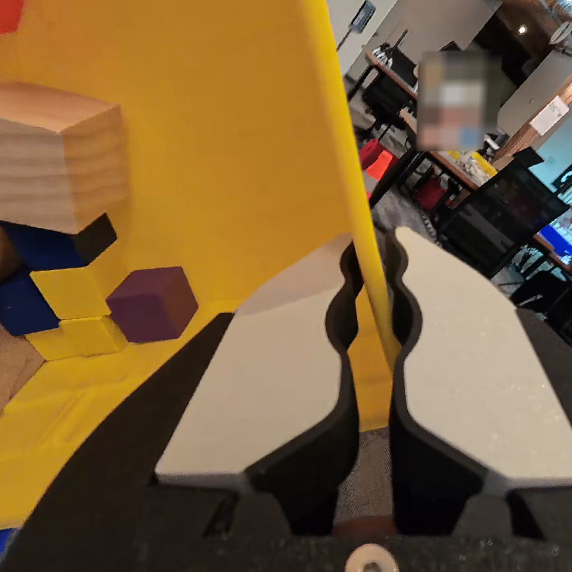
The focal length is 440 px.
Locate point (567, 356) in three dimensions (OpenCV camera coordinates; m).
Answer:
(0.054, 0.014, 0.075)

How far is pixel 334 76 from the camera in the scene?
0.294ft

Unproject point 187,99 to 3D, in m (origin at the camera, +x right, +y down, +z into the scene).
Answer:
(-0.033, -0.070, 0.172)

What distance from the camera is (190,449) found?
7.2cm

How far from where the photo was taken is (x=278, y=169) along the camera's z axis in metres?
0.178

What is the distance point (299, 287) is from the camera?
4.04 inches

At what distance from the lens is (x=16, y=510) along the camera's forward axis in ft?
0.547

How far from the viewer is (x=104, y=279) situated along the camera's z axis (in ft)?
0.685

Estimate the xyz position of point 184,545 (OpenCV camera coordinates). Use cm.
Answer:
(-1.2, 3.2, 6.0)

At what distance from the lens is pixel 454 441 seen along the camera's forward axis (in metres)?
0.065

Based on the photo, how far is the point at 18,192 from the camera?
0.170 meters

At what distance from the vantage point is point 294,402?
0.249 ft
